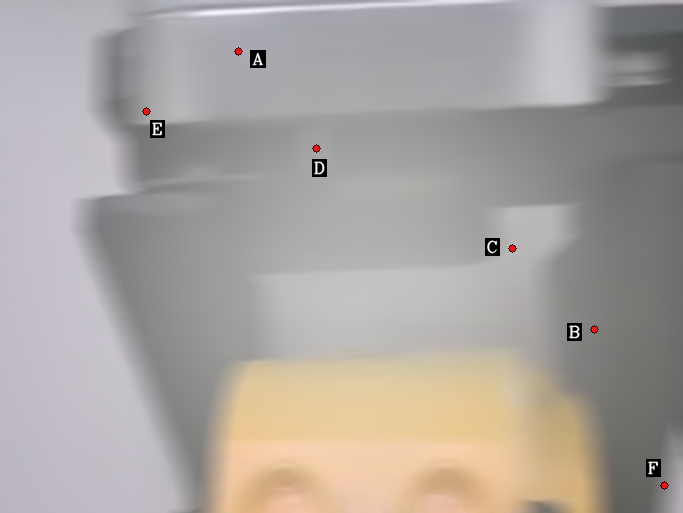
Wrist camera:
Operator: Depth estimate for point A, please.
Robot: 0.097 meters
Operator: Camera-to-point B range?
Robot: 0.143 meters
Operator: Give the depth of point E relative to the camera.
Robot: 0.101 meters
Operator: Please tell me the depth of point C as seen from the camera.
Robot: 0.212 meters
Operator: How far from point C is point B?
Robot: 0.071 meters
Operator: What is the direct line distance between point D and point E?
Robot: 0.038 meters
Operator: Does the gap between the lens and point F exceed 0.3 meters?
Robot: no
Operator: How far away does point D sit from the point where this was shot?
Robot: 0.134 meters
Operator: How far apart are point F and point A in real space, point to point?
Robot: 0.094 meters
